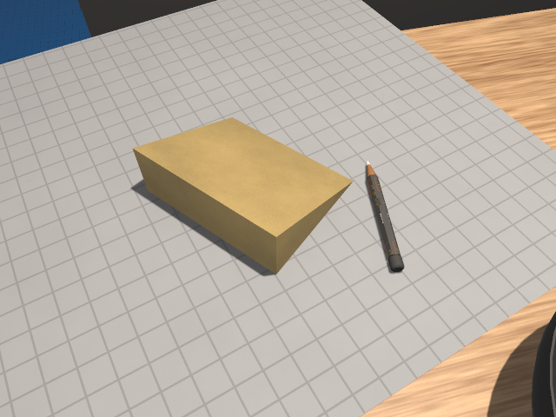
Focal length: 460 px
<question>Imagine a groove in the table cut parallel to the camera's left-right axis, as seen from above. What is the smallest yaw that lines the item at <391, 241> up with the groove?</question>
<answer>85°.</answer>
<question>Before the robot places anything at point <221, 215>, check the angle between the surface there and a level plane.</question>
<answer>90°.</answer>
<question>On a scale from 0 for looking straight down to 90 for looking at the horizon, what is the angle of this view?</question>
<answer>36°.</answer>
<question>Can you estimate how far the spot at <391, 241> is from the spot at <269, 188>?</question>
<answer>8.4 centimeters.</answer>
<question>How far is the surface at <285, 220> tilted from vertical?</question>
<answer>65°.</answer>
